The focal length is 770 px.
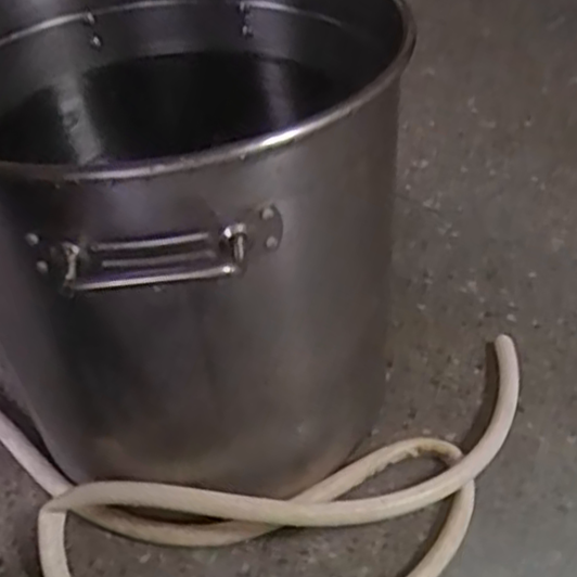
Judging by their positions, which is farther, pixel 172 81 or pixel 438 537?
pixel 172 81

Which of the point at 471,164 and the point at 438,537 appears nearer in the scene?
the point at 438,537

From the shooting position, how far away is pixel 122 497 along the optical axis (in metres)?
0.692

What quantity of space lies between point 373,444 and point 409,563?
137 millimetres

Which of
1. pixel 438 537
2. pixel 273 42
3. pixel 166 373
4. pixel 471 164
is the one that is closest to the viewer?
pixel 166 373

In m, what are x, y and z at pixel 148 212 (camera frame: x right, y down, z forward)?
(-0.092, -0.049, 0.524)

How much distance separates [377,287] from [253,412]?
18.7 cm

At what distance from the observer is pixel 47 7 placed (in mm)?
727

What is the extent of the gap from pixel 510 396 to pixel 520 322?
159mm

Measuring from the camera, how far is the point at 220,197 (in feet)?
1.679

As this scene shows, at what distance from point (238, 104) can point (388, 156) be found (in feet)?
0.658

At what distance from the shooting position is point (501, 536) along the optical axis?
705 millimetres

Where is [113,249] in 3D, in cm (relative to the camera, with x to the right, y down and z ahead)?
(-11.4, -2.4, 51.7)

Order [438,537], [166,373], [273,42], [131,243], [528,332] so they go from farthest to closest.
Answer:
[528,332] → [273,42] → [438,537] → [166,373] → [131,243]

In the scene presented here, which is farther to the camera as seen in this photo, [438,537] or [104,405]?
[438,537]

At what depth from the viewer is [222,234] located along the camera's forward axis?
53.1 centimetres

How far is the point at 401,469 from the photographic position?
76.9cm

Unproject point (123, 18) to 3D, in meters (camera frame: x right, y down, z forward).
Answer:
(-0.164, -0.268, 0.814)

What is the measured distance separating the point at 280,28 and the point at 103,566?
1.816 ft

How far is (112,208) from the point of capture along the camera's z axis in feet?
1.726

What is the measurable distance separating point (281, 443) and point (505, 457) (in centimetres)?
24.3

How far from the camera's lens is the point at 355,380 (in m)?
0.745

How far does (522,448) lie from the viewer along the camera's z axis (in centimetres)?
77.7
